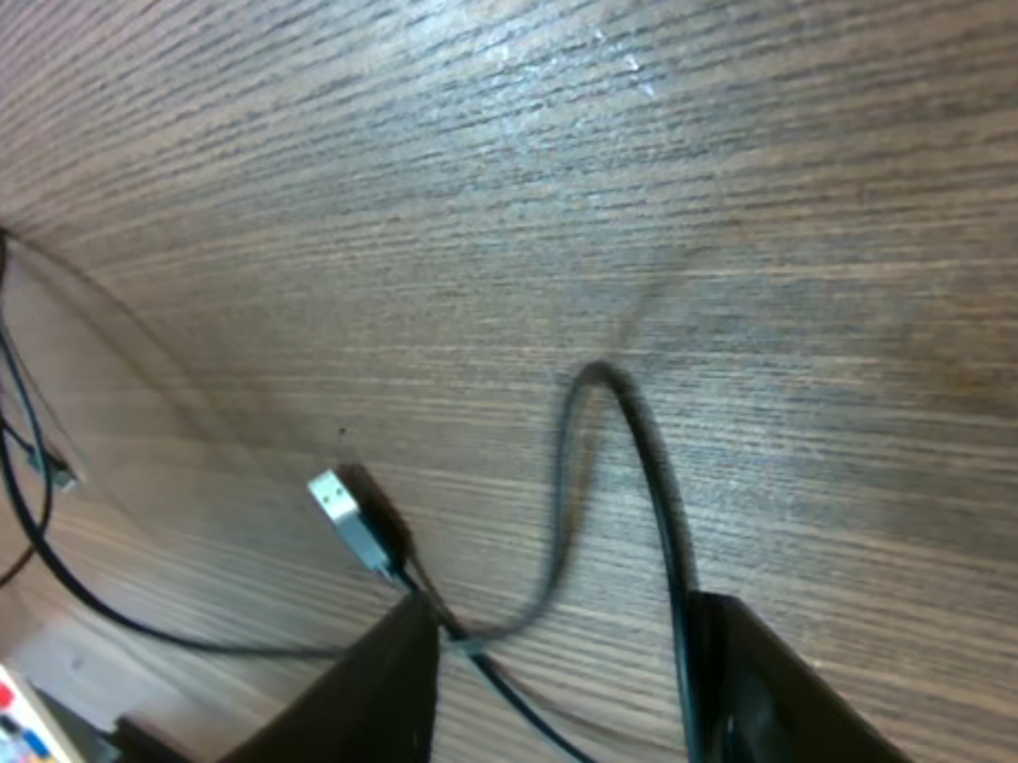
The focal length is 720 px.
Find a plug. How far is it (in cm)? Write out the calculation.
Pixel: (346, 491)
Opposite edges: (328, 470), (401, 567)
Span in the image = √((401 − 328)² + (567 − 470)²) = 121 px
Real span ≈ 3.4 cm
Distance from the camera = focal length × real span / span in the image = 720 × 3.4 / 121 = 20.2 cm
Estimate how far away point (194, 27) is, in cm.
15.4
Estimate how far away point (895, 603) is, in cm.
12.1
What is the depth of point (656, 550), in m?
0.147
